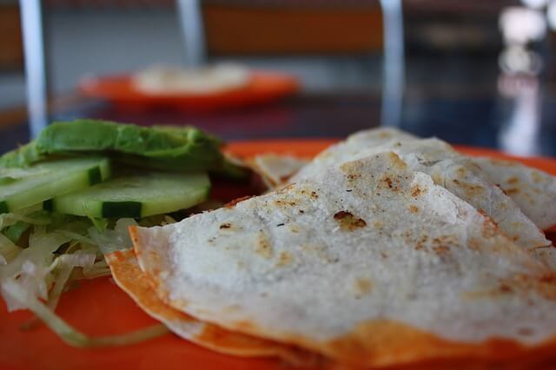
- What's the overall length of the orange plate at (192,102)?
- 235 millimeters
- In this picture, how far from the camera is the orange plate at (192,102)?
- 902 millimeters
